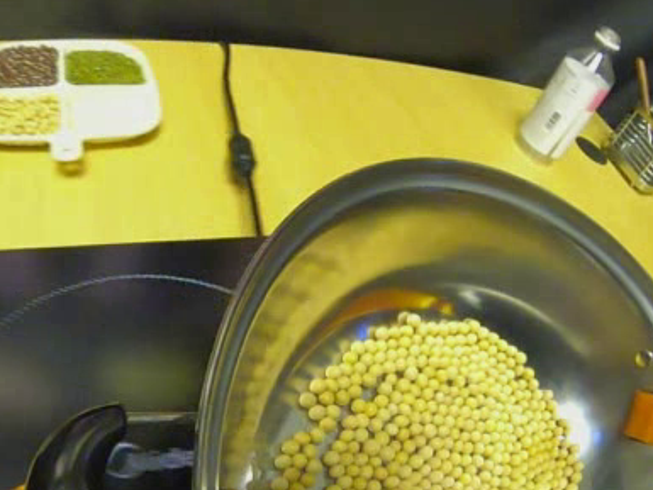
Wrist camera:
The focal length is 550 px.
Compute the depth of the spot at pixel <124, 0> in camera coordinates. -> 0.45 m.
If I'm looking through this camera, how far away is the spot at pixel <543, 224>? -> 0.23 m.
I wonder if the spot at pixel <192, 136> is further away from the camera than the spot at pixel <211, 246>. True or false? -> True.
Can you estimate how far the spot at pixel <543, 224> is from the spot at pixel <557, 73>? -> 0.39 m.
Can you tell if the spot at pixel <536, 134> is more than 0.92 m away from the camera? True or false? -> False.
